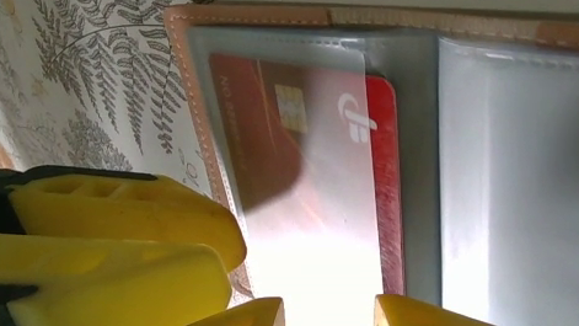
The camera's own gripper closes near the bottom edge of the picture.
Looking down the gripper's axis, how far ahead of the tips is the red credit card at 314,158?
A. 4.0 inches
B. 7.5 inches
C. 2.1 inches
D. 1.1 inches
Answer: D.
